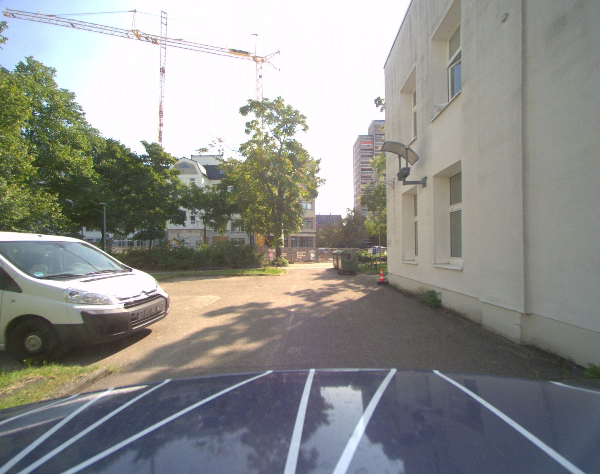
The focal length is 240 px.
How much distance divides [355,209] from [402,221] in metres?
54.9

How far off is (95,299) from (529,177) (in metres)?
6.51

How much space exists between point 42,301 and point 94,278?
1.06 m

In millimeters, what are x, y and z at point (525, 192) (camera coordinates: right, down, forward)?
(3140, -613, 3180)

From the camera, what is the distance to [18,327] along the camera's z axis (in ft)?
10.7

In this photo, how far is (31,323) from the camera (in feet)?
10.7

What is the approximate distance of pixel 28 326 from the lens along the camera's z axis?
3.26m

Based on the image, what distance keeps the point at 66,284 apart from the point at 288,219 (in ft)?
55.2

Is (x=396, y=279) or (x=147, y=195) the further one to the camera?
(x=147, y=195)

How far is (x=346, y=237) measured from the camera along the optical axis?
60128 millimetres

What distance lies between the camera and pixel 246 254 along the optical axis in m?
19.8

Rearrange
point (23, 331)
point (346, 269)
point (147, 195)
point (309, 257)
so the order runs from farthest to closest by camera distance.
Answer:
point (309, 257), point (147, 195), point (346, 269), point (23, 331)

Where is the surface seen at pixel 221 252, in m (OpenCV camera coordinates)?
(-6.38, 1.29, 20.29)

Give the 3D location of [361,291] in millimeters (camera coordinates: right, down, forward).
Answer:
(2529, 2192, 9399)

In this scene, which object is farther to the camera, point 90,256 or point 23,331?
point 90,256

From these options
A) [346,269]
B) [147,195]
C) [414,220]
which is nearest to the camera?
[414,220]

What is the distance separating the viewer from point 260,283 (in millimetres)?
11281

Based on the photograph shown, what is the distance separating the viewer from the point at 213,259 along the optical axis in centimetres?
1893

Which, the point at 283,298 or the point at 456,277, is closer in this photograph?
the point at 456,277

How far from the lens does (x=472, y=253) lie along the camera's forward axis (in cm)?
431

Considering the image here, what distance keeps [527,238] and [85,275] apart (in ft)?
22.9

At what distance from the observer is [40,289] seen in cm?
358

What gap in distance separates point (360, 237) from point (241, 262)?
4416 centimetres
